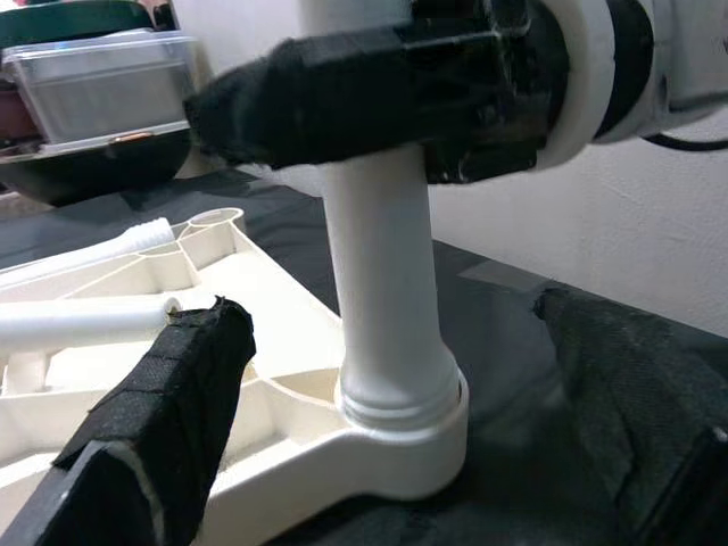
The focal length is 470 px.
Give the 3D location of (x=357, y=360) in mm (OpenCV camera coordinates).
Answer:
(-3, 33, 185)

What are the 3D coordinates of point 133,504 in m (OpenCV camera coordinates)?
(-0.031, 0.030, 0.062)

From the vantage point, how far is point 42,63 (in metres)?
0.69

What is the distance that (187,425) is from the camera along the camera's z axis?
0.07 metres

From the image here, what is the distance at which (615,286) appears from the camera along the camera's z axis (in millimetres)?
331

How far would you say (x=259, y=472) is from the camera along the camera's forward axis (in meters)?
0.18

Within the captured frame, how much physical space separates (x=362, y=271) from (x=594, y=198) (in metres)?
0.24

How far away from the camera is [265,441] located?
0.23 meters

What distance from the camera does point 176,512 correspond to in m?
0.07

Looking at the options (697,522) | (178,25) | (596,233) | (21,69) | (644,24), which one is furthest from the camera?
(178,25)

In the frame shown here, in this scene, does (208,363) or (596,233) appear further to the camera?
(596,233)

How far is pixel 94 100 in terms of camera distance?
740 millimetres

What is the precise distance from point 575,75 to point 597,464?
3.85 inches

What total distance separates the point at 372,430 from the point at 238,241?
11.76 inches

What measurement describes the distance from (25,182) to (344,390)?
872 mm

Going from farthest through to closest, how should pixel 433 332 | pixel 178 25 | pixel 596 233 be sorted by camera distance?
pixel 178 25 → pixel 596 233 → pixel 433 332

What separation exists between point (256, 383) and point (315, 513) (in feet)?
0.21

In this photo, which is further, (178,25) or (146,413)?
(178,25)

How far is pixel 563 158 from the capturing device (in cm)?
14.1

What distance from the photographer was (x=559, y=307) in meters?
0.09

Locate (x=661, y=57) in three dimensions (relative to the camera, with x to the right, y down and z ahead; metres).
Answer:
(0.089, -0.066, 0.136)

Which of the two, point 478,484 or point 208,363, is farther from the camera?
point 478,484
